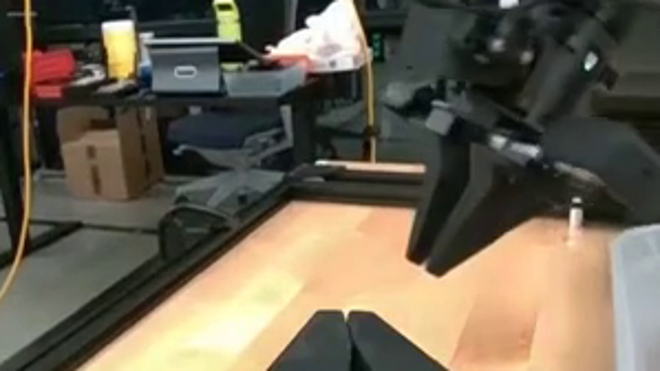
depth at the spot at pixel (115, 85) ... 2.375m
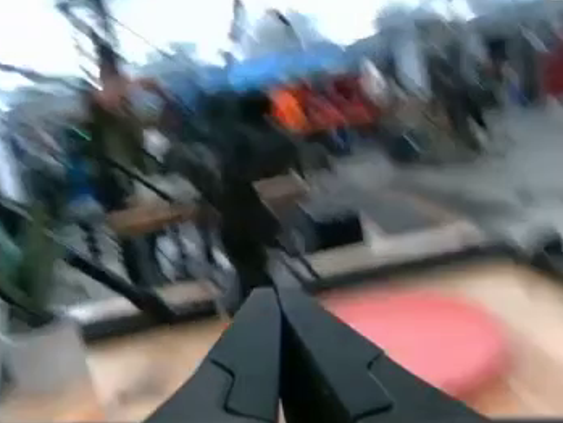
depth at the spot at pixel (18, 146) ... 3.405m
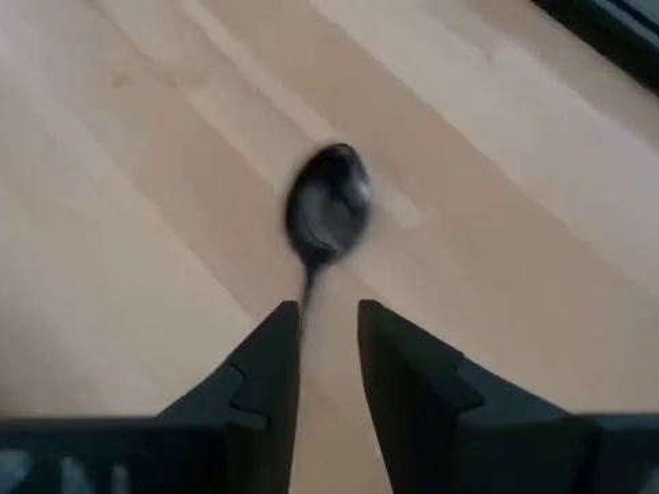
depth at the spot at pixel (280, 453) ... 0.068m
